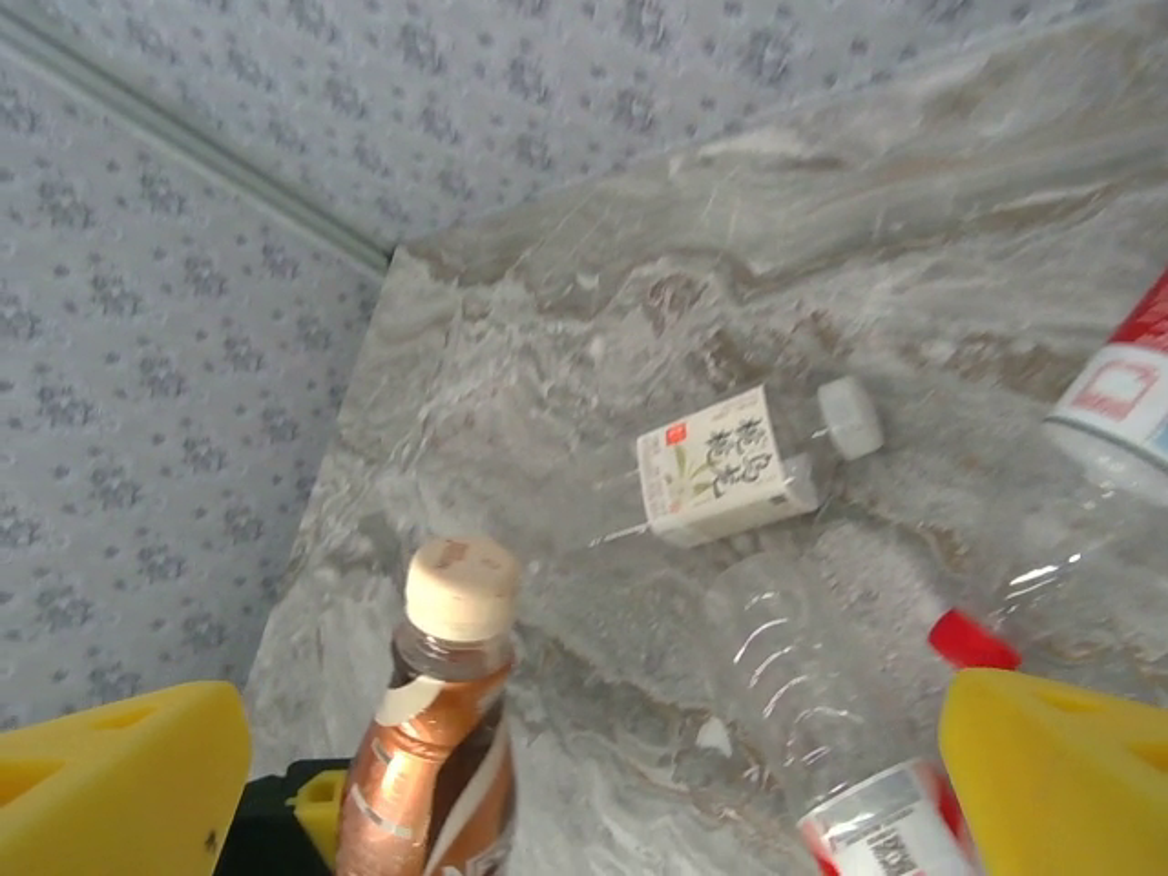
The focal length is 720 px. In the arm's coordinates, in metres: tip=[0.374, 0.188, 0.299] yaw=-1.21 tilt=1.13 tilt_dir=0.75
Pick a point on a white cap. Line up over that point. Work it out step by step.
White cap: at (460, 579)
Where the gripper would land: (1042, 807)
Offset right in the image ~ -0.084 m
Offset up in the image ~ 0.051 m
Image right, in the arm's axes = (cos(yaw), sin(yaw)) = (cos(-1.21), sin(-1.21)) = (0.353, -0.936)
Image up, in the arm's axes = (-sin(yaw), cos(yaw)) = (0.936, 0.353)
Move = offset right * image right + offset up * image up = -0.084 * (0.353, -0.936) + 0.051 * (0.936, 0.353) = (0.018, 0.097) m
Goal = tip + move = (0.374, 0.188) + (0.018, 0.097) = (0.392, 0.285) m
Length of the move = sqrt(0.018**2 + 0.097**2) = 0.099 m
Lined up to begin with (within 0.02 m)? 0.099 >= 0.02, so no
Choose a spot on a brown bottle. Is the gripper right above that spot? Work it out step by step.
Brown bottle: at (427, 803)
Where the gripper would land: (1042, 807)
Offset right in the image ~ -0.124 m
Offset up in the image ~ -0.001 m
Image right, in the arm's axes = (cos(yaw), sin(yaw)) = (cos(-1.21), sin(-1.21)) = (0.353, -0.936)
Image up, in the arm's axes = (-sin(yaw), cos(yaw)) = (0.936, 0.353)
Move = offset right * image right + offset up * image up = -0.124 * (0.353, -0.936) + (-0.001) * (0.936, 0.353) = (-0.045, 0.116) m
Goal = tip + move = (0.374, 0.188) + (-0.045, 0.116) = (0.329, 0.304) m
Length of the move = sqrt((-0.045)**2 + 0.116**2) = 0.124 m
Lined up (within 0.02 m)? 0.124 >= 0.02, so no
